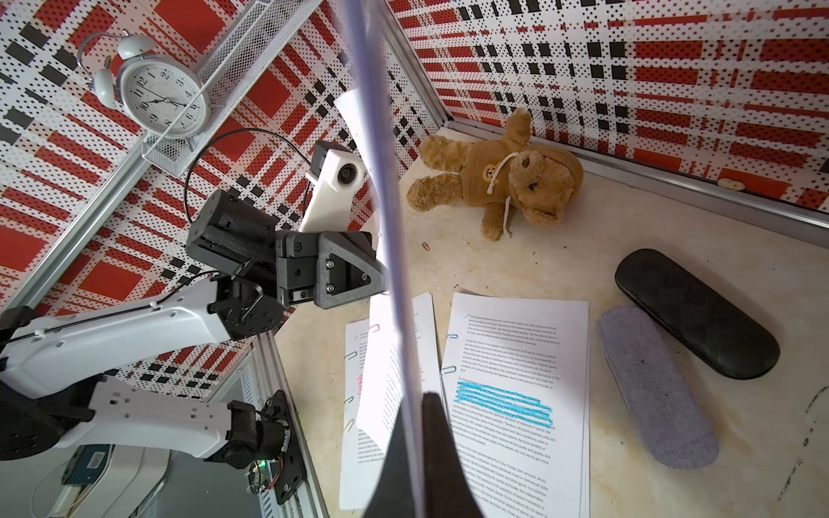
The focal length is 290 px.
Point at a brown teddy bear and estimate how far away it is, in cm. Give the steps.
Pixel: (502, 175)
Edge pixels: (411, 205), (573, 155)
Size in the image = √((573 − 411)² + (205 − 155)²) = 170 px
Real size ≈ 28.4 cm
Depth = focal length × real size / size in the image = 290 × 28.4 / 170 = 48.4 cm
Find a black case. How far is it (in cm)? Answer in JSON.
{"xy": [695, 314], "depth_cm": 32.7}
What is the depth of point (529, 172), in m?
0.455
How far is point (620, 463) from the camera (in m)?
0.330
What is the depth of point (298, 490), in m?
0.525
